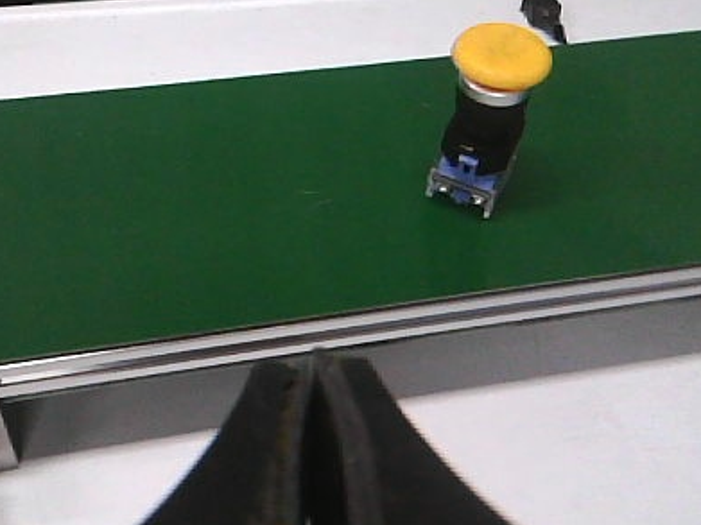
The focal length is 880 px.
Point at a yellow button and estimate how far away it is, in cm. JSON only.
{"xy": [502, 58], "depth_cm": 31.9}
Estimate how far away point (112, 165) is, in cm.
39.0
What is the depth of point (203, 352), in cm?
33.4
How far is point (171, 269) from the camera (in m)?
0.352
